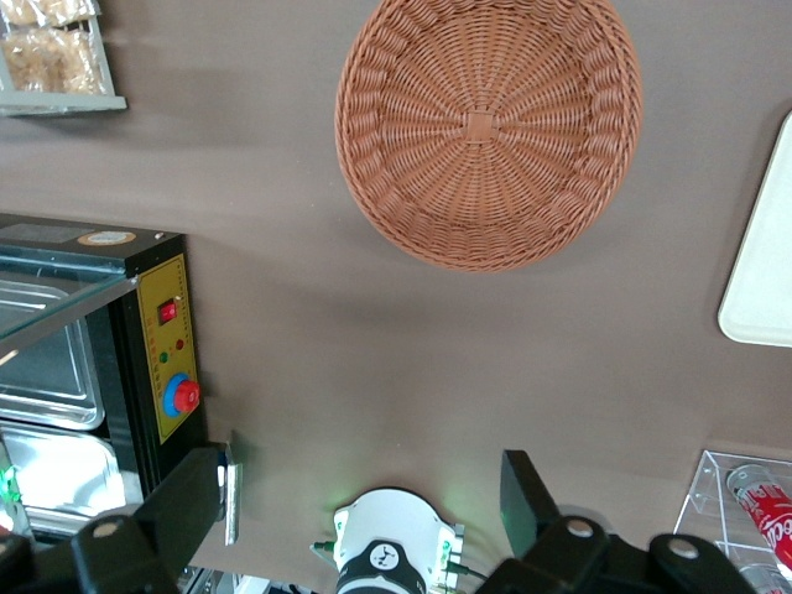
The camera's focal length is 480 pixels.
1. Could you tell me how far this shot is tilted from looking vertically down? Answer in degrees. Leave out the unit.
24
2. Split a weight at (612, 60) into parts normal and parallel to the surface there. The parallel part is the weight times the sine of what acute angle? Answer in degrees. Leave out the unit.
62
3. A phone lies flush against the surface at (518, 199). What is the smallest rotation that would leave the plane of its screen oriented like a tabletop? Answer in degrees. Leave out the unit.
0
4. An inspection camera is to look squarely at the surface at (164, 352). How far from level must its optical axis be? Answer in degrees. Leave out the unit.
1
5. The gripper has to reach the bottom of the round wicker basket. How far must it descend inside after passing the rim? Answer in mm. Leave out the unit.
42
